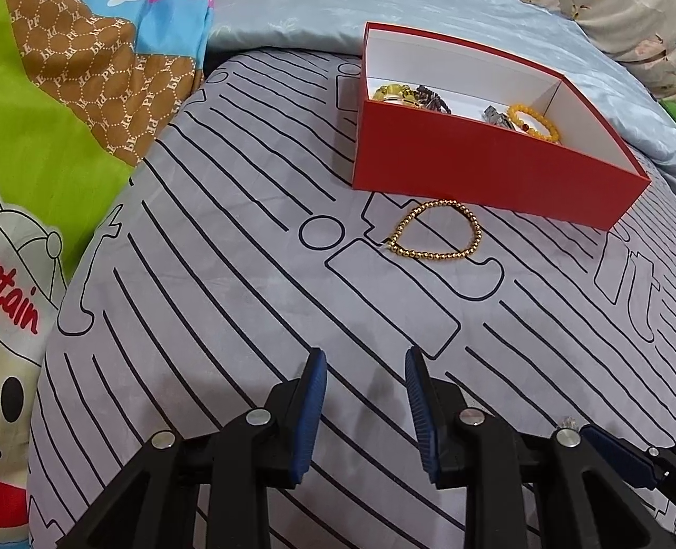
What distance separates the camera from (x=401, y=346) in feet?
0.503

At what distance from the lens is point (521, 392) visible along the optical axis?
142 millimetres

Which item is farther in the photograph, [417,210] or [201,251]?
[417,210]

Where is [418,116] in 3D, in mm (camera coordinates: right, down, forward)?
(41, -83, 151)

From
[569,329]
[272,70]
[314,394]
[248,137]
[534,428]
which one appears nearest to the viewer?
[314,394]

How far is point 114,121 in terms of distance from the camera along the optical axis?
25.4cm

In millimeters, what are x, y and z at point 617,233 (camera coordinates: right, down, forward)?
(247, -36, 207)

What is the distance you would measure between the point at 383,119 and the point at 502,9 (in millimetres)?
873

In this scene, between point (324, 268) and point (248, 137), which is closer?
point (324, 268)

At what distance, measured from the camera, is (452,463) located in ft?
0.209

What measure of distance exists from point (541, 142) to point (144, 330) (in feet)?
0.792

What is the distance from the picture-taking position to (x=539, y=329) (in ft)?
0.529

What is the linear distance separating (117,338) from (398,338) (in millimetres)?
147

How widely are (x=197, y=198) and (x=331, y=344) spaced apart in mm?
125

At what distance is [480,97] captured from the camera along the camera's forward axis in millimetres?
294

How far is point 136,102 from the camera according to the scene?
0.270 meters

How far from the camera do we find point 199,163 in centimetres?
20.5

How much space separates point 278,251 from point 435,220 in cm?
9.8

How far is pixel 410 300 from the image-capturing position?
16.6cm

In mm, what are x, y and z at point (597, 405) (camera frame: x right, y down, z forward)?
(154, 81, 137)

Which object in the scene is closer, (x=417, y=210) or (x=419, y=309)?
(x=419, y=309)

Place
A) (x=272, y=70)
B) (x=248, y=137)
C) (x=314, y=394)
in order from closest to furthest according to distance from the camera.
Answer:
(x=314, y=394)
(x=248, y=137)
(x=272, y=70)

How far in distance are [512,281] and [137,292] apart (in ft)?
0.710
